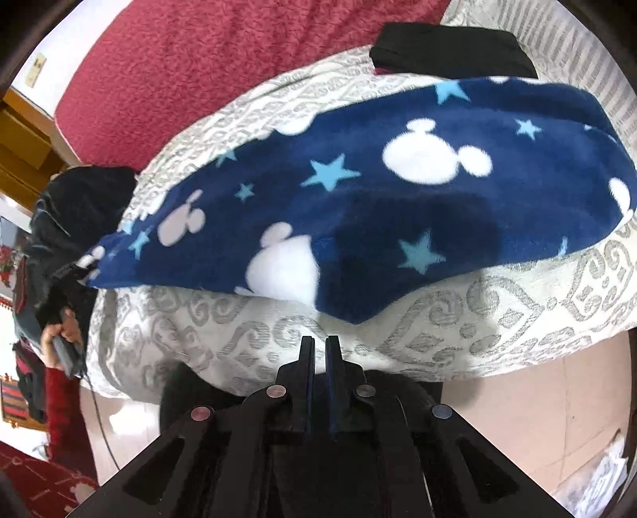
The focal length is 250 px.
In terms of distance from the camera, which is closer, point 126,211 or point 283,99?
point 283,99

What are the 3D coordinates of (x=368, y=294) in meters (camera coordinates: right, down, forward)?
(0.028, 0.009, 0.135)

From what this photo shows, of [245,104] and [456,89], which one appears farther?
[245,104]

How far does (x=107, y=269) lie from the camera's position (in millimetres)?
274

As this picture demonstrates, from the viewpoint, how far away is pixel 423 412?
6.9 cm

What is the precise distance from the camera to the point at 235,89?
423 mm

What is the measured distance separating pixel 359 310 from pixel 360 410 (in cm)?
7.0

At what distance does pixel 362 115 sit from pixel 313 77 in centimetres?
29.5

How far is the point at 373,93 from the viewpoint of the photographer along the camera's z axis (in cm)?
27.4

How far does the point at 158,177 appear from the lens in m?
0.495

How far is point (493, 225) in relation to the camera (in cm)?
11.9

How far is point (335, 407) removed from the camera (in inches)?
2.85

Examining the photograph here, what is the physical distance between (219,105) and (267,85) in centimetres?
13.8

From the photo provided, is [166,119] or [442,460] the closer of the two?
[442,460]

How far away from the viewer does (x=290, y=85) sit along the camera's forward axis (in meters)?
0.381

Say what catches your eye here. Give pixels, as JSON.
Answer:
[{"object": "crimson blanket", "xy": [219, 72]}, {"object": "folded black garment", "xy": [449, 51]}, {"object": "bedspread", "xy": [438, 319]}]

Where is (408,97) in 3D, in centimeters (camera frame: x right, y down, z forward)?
(8.9, -18.0, 18.1)

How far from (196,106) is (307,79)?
28.8 cm
